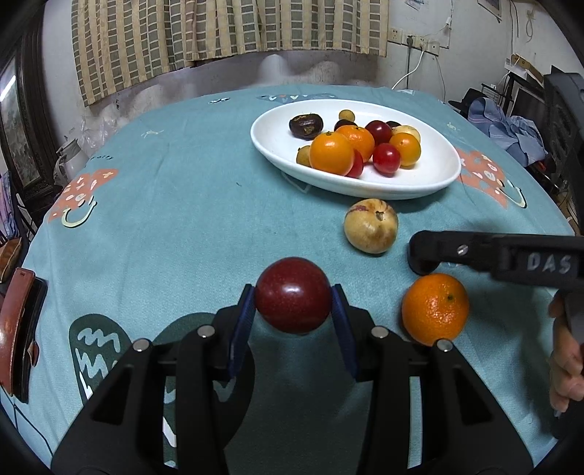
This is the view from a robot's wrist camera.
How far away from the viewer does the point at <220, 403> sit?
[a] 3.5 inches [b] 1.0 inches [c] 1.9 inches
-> a
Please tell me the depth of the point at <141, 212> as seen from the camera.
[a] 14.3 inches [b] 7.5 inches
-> b
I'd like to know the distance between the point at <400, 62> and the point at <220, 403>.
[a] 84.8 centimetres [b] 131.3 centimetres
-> b
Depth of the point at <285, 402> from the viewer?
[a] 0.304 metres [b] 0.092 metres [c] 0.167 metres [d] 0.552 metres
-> b
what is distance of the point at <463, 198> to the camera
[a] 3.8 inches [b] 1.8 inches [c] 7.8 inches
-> c
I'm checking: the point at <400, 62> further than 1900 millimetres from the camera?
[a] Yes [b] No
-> b
